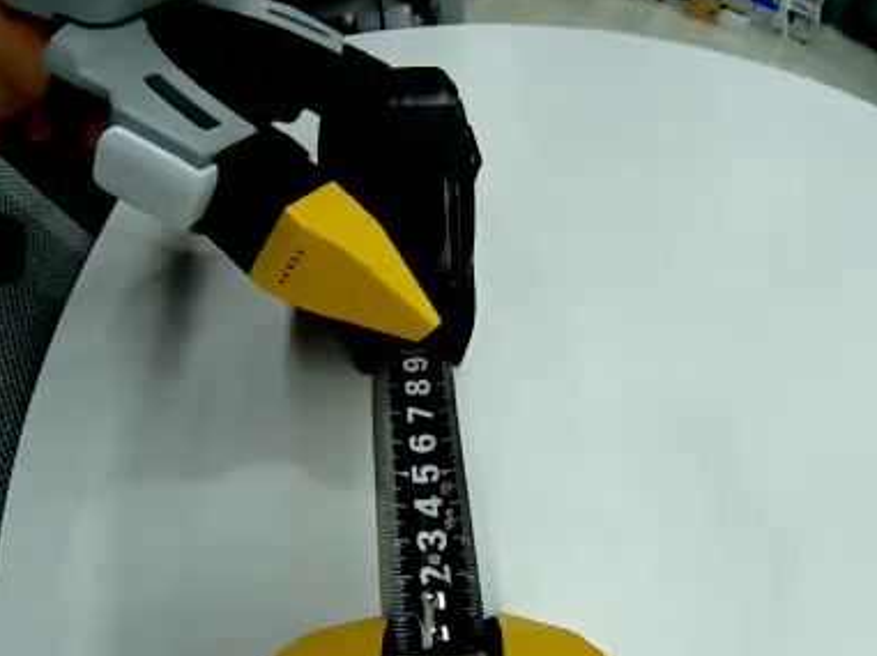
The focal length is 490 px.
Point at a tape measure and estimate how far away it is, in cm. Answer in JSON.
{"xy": [429, 585], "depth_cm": 11.0}
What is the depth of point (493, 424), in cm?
15.9
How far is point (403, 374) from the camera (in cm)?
15.4
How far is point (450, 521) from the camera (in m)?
0.119
